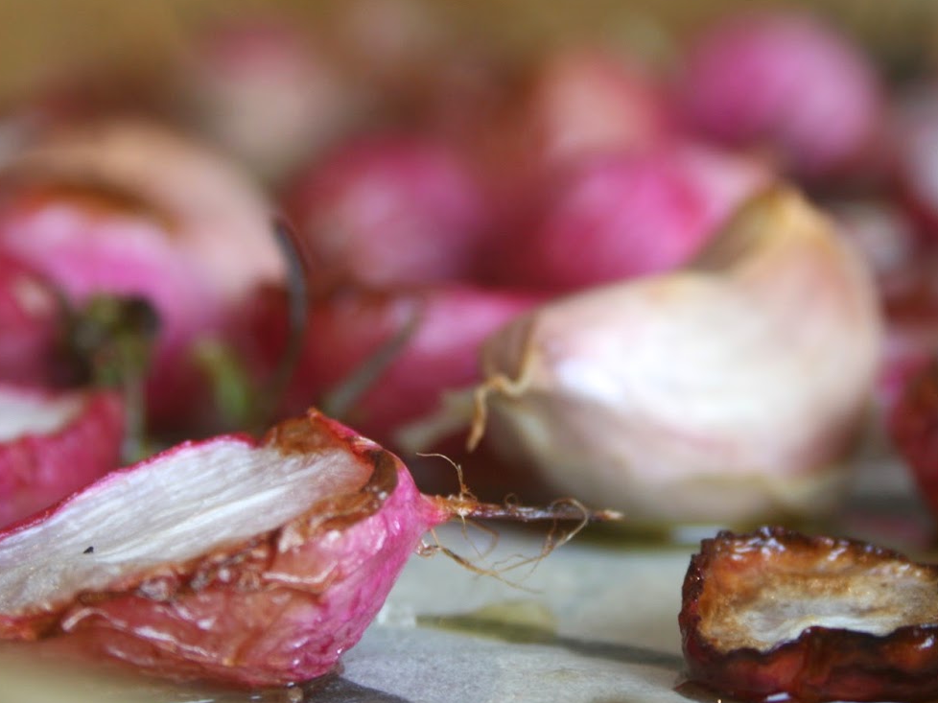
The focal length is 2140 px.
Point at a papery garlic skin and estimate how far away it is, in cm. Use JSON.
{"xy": [699, 377], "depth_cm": 15.0}
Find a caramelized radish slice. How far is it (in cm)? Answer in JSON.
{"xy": [199, 558], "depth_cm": 12.0}
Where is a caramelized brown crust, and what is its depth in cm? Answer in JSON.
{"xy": [836, 589], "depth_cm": 12.9}
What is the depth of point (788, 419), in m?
0.154
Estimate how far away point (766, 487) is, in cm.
15.4
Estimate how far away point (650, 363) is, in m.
0.148
